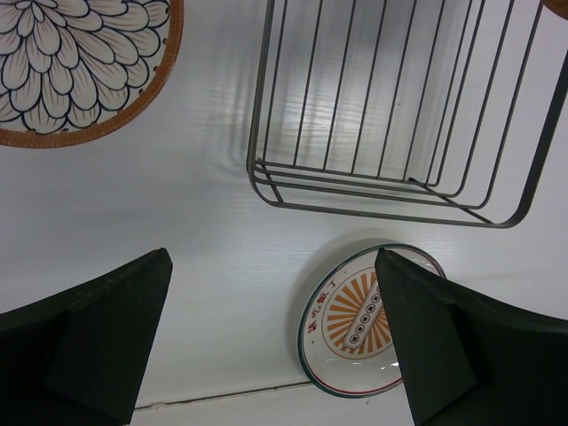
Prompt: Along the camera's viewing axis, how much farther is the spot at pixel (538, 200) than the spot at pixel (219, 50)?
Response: 16.4cm

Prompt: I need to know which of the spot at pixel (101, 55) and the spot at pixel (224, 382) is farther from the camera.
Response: the spot at pixel (224, 382)

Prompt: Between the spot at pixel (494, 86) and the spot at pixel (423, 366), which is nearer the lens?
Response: the spot at pixel (423, 366)

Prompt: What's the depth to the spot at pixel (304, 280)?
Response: 37.9cm

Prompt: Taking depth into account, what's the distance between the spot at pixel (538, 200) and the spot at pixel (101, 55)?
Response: 52.6cm

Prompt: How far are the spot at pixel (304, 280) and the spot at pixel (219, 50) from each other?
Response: 24.0cm

